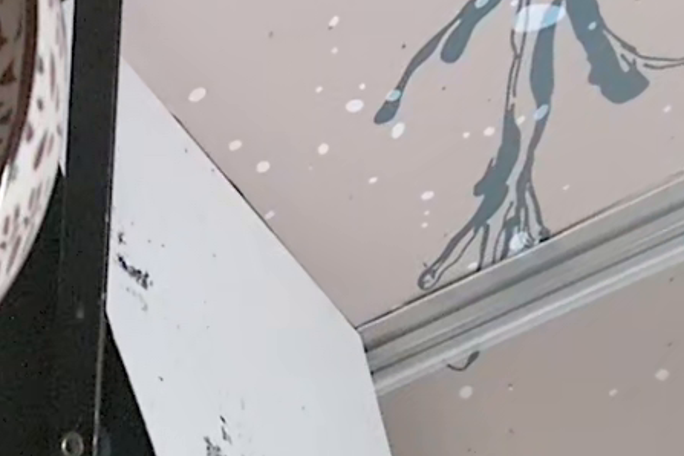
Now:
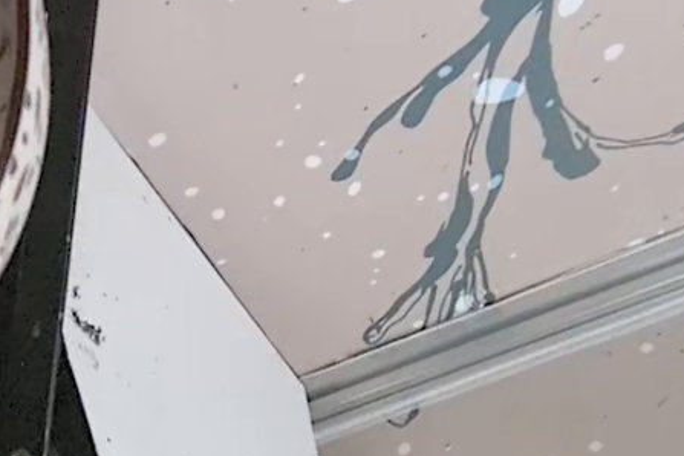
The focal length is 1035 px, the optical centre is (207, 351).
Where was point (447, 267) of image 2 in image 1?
[498, 204]
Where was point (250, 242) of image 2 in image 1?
[296, 193]
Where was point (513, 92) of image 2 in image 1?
[553, 17]
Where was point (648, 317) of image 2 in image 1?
out of view
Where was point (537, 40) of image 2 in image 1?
out of view
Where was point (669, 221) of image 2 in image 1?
out of view
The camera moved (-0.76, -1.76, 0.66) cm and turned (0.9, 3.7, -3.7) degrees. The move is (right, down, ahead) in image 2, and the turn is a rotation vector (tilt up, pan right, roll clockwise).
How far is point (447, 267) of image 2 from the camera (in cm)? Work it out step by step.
Same point in image 1: (498, 204)
Lens distortion: small, but non-square pixels can throw off triangulation
Estimated depth ≈ 74.9 cm
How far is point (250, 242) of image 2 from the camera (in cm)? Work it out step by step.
Same point in image 1: (296, 193)
Lens distortion: small, but non-square pixels can throw off triangulation
Estimated depth ≈ 70.0 cm
